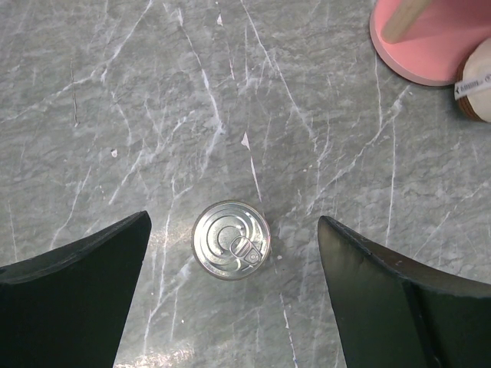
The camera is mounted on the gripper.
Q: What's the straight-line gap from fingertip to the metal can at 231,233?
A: 13.7 cm
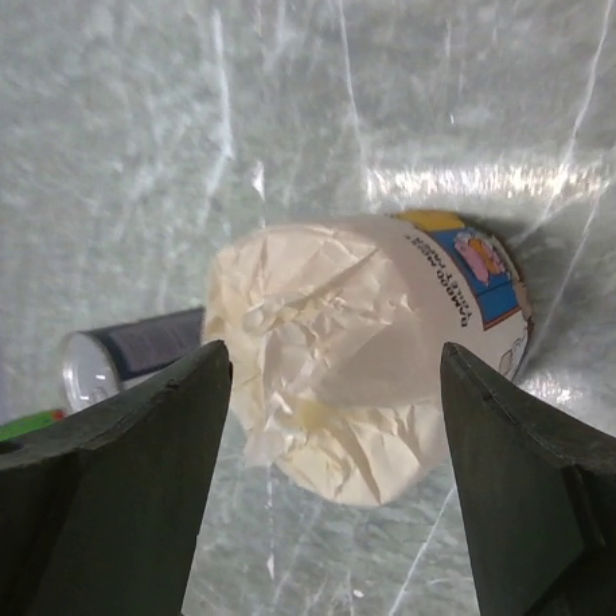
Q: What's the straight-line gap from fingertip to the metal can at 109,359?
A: 21.7 cm
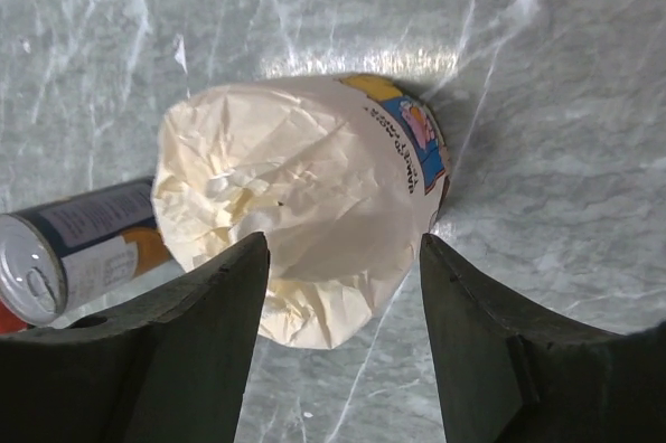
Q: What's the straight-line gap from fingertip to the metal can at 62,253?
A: 20.5 cm
